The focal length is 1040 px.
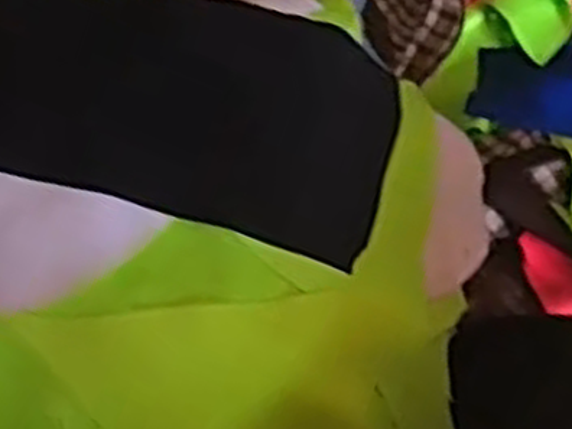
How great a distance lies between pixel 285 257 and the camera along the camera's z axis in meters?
0.539

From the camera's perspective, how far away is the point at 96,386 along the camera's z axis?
0.515 meters

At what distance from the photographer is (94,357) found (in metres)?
0.516

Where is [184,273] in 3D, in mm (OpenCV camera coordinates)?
(-52, 30, 530)

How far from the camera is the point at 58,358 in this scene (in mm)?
515

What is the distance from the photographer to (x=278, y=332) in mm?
524

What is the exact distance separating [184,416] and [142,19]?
0.739 ft

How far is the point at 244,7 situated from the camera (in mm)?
596

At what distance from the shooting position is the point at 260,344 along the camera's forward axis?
1.711ft

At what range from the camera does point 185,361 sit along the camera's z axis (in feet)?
1.697

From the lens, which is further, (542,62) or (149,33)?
(542,62)

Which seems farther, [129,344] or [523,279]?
[523,279]

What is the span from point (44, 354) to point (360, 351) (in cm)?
16.0

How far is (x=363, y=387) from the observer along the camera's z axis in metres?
0.540

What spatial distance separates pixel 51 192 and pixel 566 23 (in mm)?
559

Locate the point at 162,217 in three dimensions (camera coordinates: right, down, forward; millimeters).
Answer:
(-64, 1, 538)

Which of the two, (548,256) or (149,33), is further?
(548,256)

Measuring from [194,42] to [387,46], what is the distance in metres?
0.317

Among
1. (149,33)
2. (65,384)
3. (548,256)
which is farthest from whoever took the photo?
(548,256)

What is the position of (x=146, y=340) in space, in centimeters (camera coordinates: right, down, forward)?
(-7.0, 6.3, 51.8)

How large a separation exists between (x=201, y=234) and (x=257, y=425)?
0.101 metres

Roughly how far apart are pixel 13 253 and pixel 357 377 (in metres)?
0.187

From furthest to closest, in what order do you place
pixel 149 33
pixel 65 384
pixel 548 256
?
pixel 548 256 > pixel 149 33 > pixel 65 384
